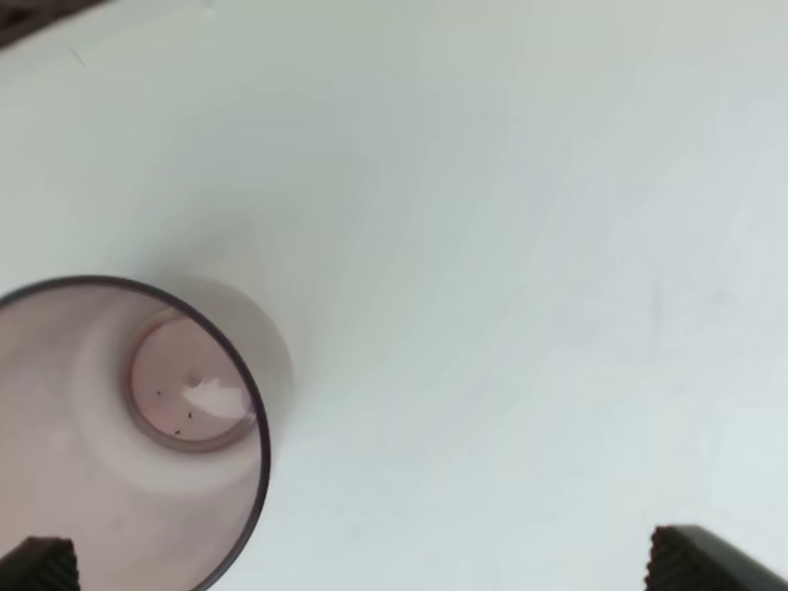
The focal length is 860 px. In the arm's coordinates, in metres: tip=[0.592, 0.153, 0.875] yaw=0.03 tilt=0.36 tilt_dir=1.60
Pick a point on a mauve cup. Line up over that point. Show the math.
Mauve cup: at (100, 384)
Spot straight below the gripper: (347, 436)
Gap right in the picture ≈ -0.067 m
Gap up in the picture ≈ 0.016 m
Picture right, in the arm's axes = (cos(yaw), sin(yaw)) = (cos(0.03), sin(0.03)) = (1.000, 0.030)
Picture up, in the arm's axes = (-sin(yaw), cos(yaw)) = (-0.030, 1.000)
Move = gap right × picture right + gap up × picture up = -0.067 × (1.000, 0.030) + 0.016 × (-0.030, 1.000) = (-0.067, 0.014) m
Target = tip + move = (0.592, 0.153) + (-0.067, 0.014) = (0.525, 0.167) m
Distance to move = √((-0.067)² + 0.014²) = 0.068 m
Lined up before moving (within 0.02 m)? 0.068 ≥ 0.02, so no
